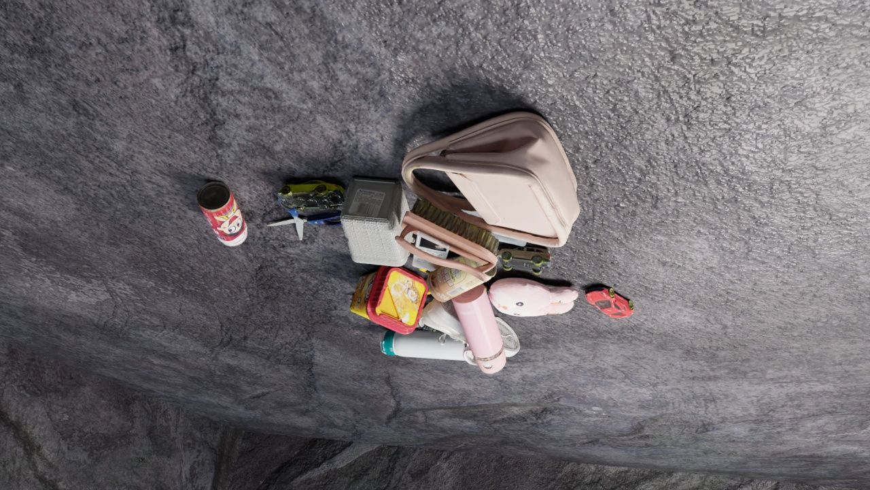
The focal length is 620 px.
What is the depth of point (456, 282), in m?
1.162
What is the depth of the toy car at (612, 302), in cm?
113.5
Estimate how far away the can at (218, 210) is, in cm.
103.8
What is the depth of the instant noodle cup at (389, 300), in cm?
119.5
